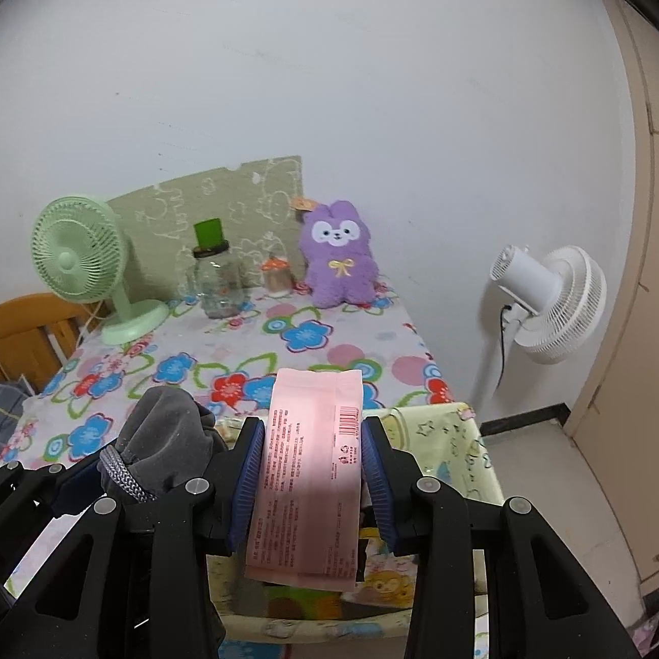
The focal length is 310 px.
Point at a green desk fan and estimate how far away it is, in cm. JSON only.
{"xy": [79, 246], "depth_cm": 40.2}
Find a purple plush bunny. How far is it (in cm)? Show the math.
Pixel: (335, 239)
Edges: (306, 259), (369, 249)
Size in pixels = √((369 - 306)² + (259 - 249)²) = 64 px
Physical size ≈ 12.1 cm
Depth = focal length × physical size / size in pixels = 310 × 12.1 / 64 = 58.6 cm
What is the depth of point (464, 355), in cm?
83.6
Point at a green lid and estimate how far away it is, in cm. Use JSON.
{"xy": [208, 232], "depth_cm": 50.9}
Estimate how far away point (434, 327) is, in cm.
78.0
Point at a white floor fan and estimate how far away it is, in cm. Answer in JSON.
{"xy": [557, 291], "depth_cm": 50.4}
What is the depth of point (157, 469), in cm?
9.5
